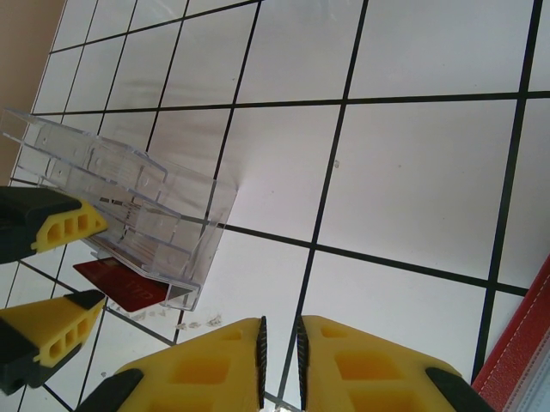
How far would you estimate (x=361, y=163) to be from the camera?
214mm

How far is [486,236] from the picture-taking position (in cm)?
17.1

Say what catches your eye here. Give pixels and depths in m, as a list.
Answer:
- red card holder [516,360]: 0.151 m

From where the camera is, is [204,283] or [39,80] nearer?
[204,283]

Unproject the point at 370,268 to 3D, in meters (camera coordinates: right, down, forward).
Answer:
(0.056, 0.034, 0.199)

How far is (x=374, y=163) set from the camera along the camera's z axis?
0.210m

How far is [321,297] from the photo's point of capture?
8.28 inches

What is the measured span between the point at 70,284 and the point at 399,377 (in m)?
0.385

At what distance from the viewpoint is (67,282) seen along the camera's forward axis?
36.2 cm

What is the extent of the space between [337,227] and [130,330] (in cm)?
20.7

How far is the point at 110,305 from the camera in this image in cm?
31.6

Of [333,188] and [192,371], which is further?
[333,188]

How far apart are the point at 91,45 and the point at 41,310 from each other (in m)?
0.379

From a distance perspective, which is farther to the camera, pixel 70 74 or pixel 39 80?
pixel 39 80

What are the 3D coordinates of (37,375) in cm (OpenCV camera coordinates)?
(-13.5, 9.4, 19.1)

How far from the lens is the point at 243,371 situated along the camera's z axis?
6.3 cm

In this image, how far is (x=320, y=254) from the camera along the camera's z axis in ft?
0.710

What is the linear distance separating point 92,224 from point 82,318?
2.43 inches
